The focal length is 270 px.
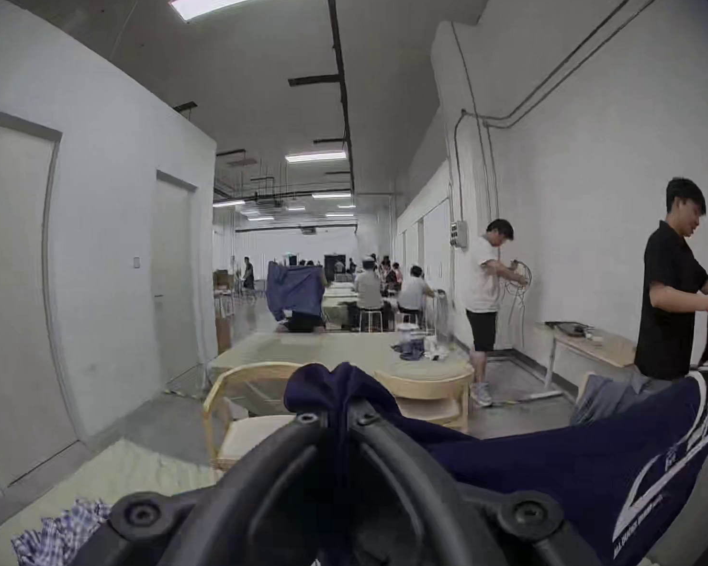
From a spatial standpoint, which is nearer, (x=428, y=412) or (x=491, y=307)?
(x=428, y=412)

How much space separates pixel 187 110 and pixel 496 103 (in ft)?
20.838

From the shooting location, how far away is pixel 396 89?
188.96 inches

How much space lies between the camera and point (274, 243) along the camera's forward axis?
705.8 centimetres

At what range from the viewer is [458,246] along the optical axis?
12.328 feet

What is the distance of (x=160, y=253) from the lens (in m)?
2.360

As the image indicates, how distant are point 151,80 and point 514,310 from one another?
763.1cm

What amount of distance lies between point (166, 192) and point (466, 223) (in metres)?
3.816

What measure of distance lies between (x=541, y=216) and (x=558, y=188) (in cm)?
45.6

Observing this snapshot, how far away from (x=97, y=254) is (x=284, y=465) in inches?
95.46

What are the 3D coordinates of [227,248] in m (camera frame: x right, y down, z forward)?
(-3.487, -0.978, 6.979)

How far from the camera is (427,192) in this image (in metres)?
5.485

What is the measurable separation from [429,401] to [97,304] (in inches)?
97.74

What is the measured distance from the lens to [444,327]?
4.562 meters

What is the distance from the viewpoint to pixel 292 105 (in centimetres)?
535.7

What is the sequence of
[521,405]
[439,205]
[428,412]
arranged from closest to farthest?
[428,412] < [521,405] < [439,205]

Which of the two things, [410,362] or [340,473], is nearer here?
[340,473]

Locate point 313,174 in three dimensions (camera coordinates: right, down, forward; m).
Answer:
(-1.160, -3.192, 7.558)

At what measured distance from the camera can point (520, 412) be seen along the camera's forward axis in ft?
6.412

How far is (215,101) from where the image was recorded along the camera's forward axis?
470.6cm

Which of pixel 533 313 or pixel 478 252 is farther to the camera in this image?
pixel 533 313

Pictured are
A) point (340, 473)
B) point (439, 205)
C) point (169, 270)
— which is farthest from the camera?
point (439, 205)

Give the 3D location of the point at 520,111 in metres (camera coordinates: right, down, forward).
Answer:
(2.187, -2.222, 2.669)
